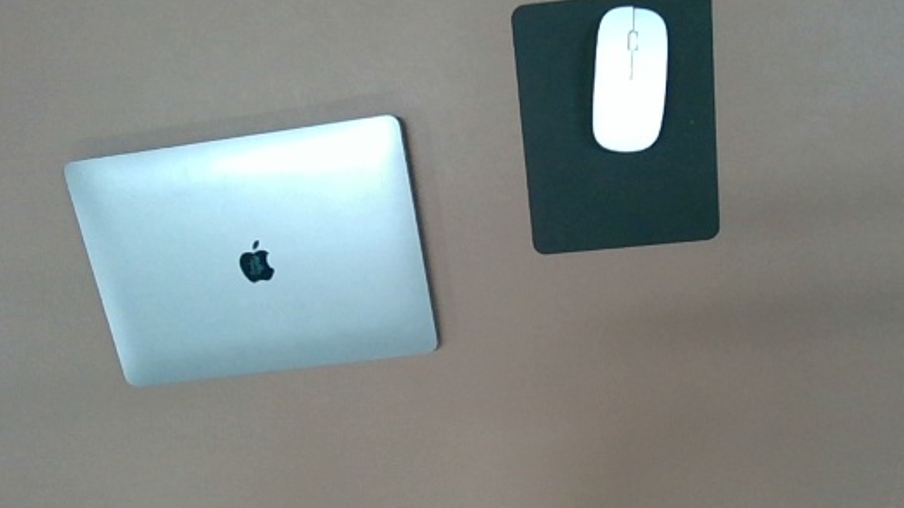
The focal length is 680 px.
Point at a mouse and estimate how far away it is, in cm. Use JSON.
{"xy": [628, 75], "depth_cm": 53.6}
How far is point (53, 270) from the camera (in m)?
0.619
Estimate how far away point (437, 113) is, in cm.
57.6
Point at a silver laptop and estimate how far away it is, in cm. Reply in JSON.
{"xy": [254, 253], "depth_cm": 60.2}
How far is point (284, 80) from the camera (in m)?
0.572
